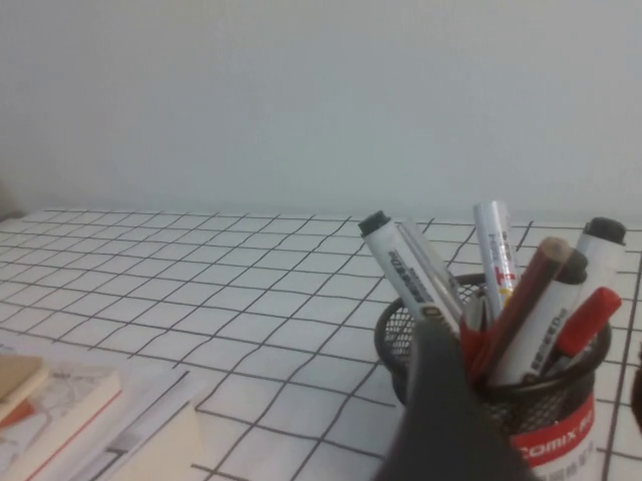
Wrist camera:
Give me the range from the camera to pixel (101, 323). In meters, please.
around 0.535 m

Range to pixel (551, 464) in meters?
around 0.221 m

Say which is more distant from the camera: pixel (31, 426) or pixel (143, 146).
pixel (143, 146)

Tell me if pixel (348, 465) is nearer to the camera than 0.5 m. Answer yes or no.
yes

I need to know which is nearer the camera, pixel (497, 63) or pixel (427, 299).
pixel (427, 299)

